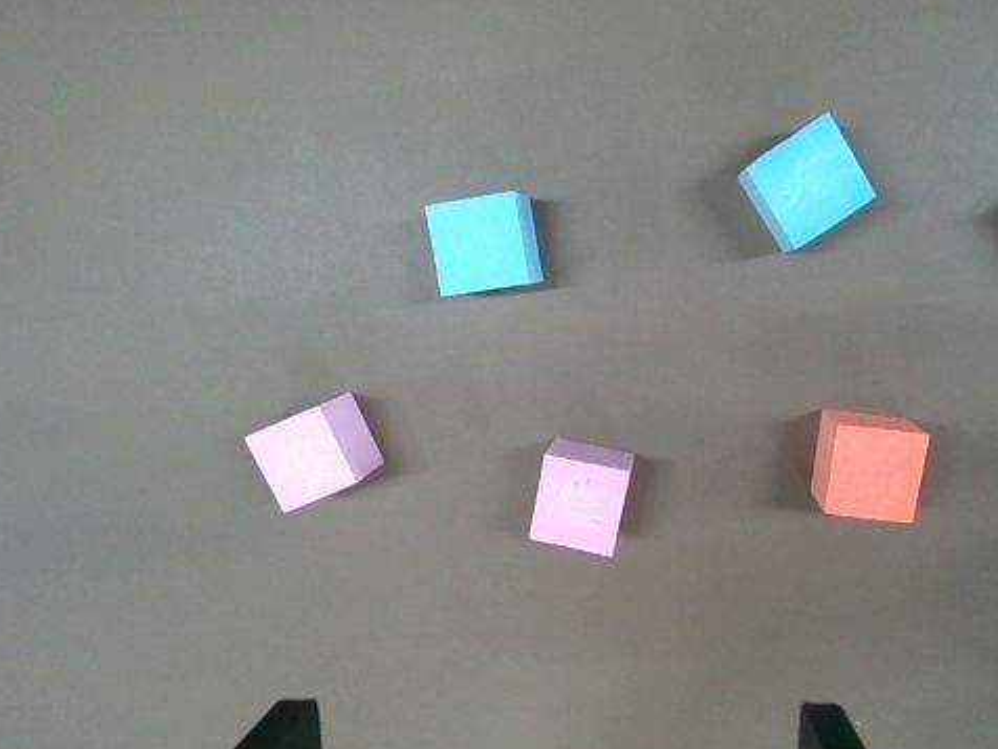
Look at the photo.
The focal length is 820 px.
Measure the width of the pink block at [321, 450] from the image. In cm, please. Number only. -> 7.9
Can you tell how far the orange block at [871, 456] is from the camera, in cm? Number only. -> 53.4
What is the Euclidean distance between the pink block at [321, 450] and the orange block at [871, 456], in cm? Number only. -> 37.2
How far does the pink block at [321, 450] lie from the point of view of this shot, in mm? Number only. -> 562
